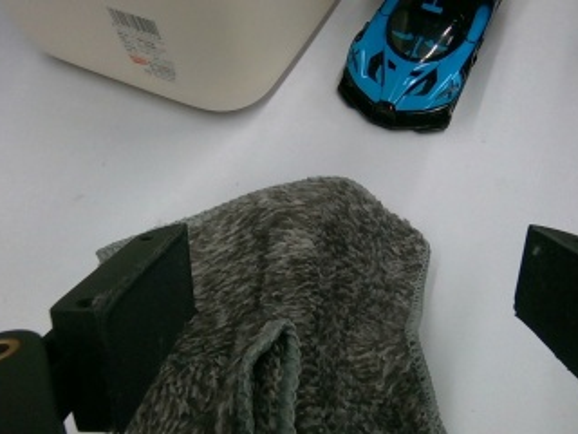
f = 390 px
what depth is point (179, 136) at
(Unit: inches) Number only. 8.8
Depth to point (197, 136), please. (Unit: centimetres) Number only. 22.4
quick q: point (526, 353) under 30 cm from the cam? Yes.
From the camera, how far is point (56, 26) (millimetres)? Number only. 213
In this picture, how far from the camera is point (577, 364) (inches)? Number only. 2.9
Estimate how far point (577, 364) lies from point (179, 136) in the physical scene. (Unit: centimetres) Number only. 20.6
